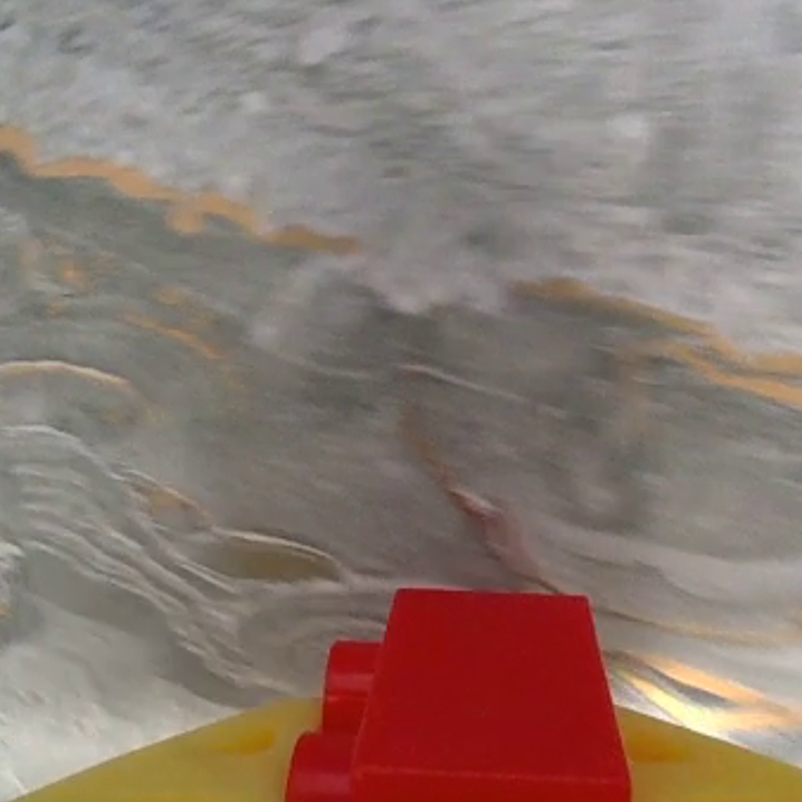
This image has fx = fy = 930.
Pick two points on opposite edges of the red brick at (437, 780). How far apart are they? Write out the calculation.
Actual size ≈ 2.6 cm
Opposite edges: (288, 780), (629, 780)
Size in the image = 629 - 288 = 341 px
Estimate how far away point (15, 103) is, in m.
0.095
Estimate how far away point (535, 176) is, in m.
0.097
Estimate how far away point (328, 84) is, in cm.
9.5
